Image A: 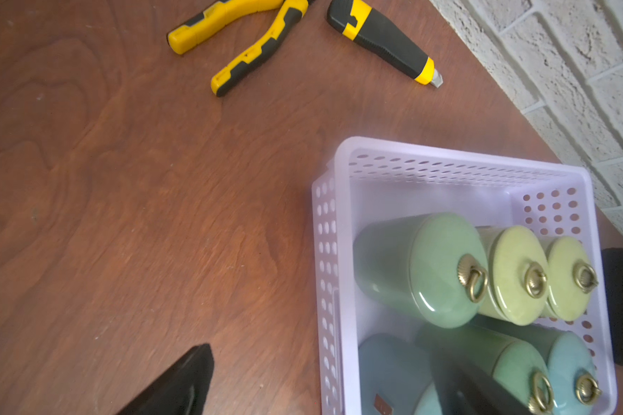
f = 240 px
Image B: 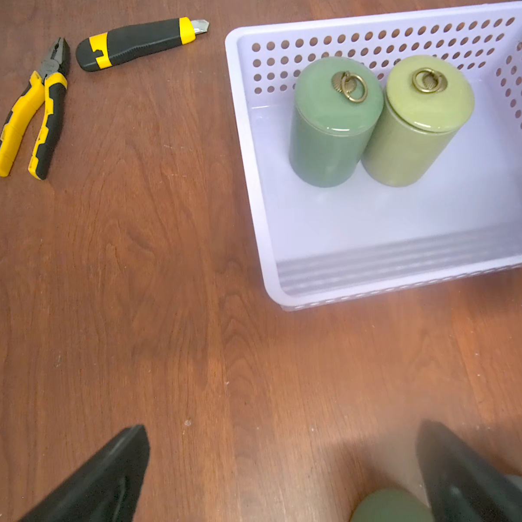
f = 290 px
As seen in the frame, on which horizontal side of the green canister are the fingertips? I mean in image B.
left
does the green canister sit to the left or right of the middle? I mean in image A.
right
